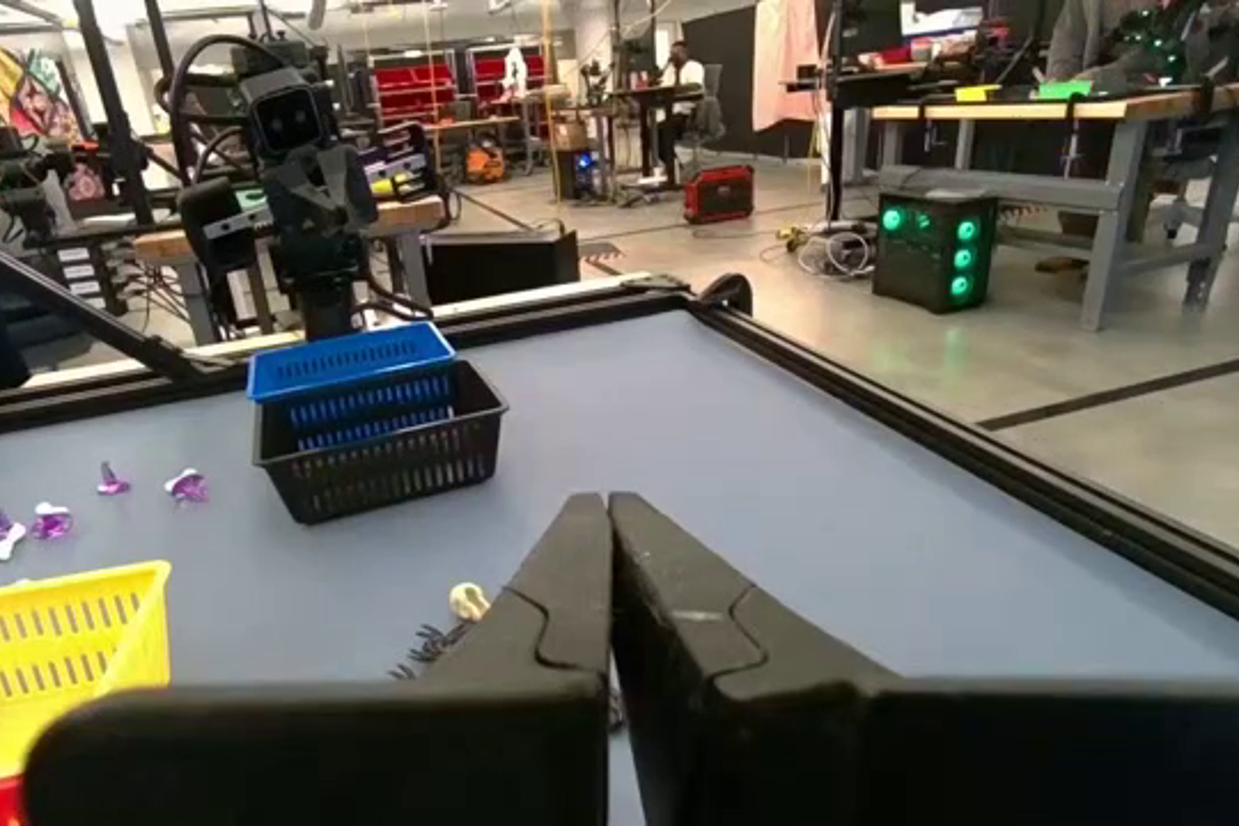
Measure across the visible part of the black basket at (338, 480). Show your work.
Real size ≈ 14.3 cm
Edges: (264, 469), (501, 416)
Apparent size = √((501 - 264)² + (469 - 416)²) = 243 px
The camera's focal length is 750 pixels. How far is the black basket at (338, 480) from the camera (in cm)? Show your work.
Depth = focal length × real size / apparent size = 750 × 14.3 / 243 = 44.1 cm
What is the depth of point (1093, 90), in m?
2.29
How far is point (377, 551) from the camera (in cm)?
41.6
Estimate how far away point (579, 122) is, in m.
4.25
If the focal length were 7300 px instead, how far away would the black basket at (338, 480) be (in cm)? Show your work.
Depth = focal length × real size / apparent size = 7300 × 14.3 / 243 = 429.6 cm
